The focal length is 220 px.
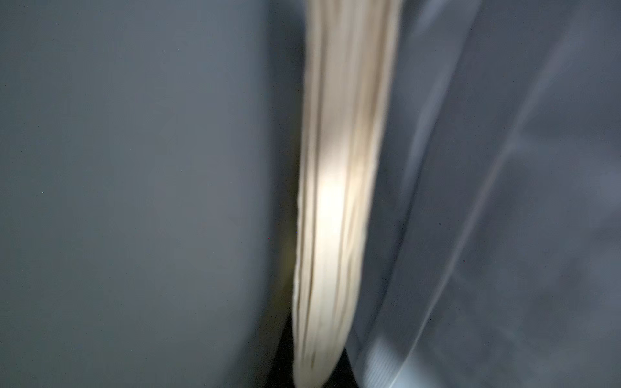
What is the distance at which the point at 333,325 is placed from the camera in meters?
0.07

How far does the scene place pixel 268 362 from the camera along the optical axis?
0.09 metres

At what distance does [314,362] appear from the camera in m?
0.06

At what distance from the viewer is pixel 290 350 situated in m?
0.07

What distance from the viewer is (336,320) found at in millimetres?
75

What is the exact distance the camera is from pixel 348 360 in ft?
0.22

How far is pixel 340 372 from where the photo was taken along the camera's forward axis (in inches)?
2.43

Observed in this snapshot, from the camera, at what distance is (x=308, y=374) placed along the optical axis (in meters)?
0.06
